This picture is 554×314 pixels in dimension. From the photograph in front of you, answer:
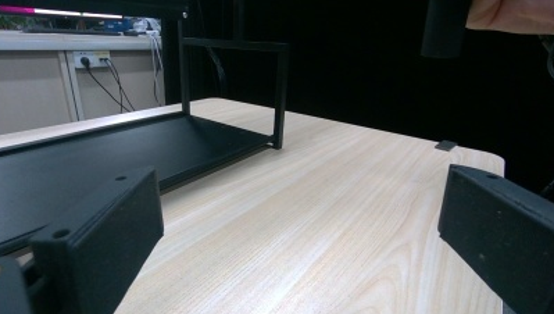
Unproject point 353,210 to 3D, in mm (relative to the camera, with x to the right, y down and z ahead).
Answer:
(70, 49, 278)

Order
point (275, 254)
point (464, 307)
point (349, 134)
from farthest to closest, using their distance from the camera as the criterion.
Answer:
1. point (349, 134)
2. point (275, 254)
3. point (464, 307)

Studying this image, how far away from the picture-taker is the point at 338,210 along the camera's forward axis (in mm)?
277

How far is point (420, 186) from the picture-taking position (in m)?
0.33

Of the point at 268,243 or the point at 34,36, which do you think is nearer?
the point at 268,243

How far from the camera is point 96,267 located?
6.3 centimetres

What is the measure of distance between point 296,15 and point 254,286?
117.6 cm

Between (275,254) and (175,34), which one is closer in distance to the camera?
(275,254)

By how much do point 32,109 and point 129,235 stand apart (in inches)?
65.95

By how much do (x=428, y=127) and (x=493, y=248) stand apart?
104.6 cm

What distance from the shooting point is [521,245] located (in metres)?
0.07

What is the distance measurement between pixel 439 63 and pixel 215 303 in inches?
39.95

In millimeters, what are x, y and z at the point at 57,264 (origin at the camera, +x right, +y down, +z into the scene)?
(-41, 20, 56)

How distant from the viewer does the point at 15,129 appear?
51.57 inches

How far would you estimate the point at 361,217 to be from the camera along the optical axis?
0.27 meters

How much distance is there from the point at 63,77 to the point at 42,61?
98 mm

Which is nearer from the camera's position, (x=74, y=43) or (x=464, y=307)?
(x=464, y=307)

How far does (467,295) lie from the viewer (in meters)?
0.19

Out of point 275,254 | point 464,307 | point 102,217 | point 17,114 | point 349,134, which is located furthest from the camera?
point 17,114

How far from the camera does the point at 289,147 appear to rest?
423 mm

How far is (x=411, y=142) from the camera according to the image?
18.52 inches

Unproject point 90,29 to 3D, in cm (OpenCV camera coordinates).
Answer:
(-108.7, -74.3, 174.0)

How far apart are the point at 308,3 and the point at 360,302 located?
45.94 inches
